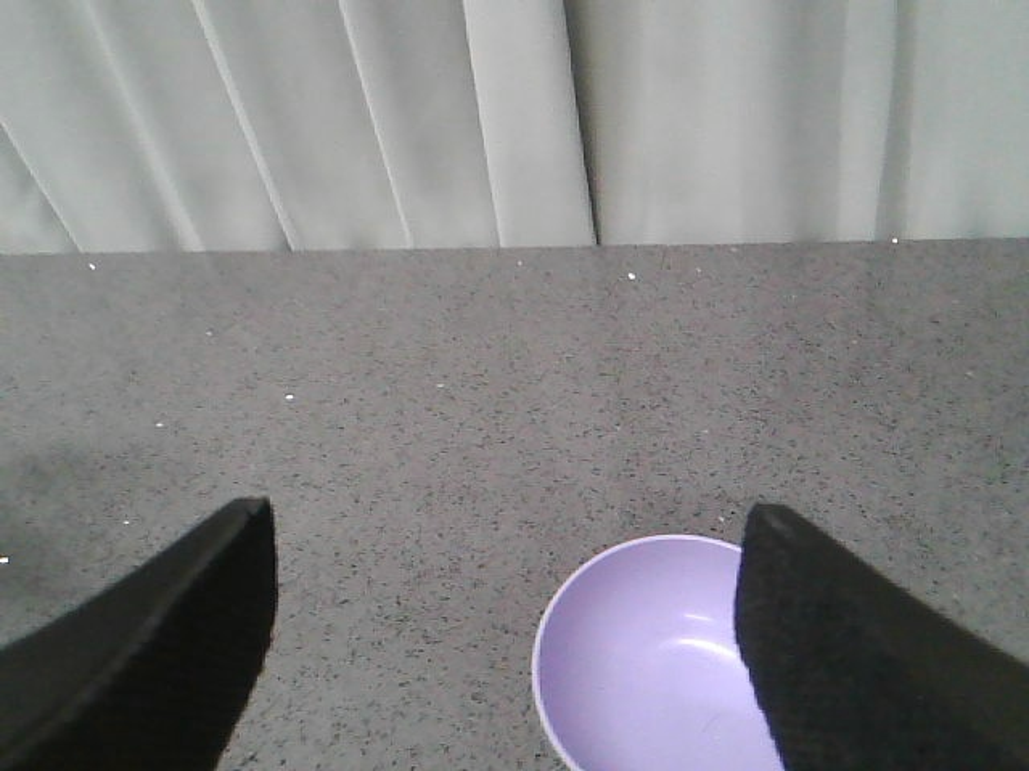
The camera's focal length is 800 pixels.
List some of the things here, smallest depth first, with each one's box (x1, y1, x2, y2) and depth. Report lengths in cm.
- purple plate: [532, 535, 783, 771]; 40.0 cm
- white curtain: [0, 0, 1029, 252]; 80.6 cm

